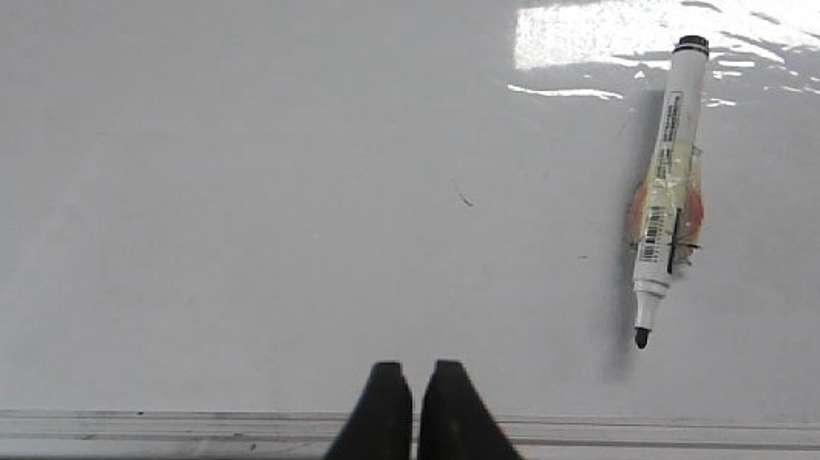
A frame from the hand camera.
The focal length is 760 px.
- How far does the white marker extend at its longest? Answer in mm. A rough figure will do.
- 142 millimetres
